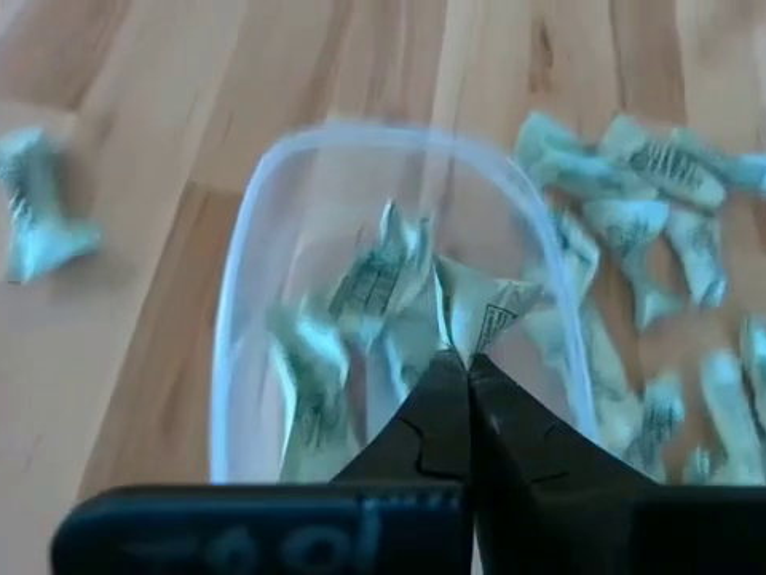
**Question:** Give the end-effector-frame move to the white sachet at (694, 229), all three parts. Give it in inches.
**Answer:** Roughly 4.3 in right, 0.2 in up and 4.9 in forward.

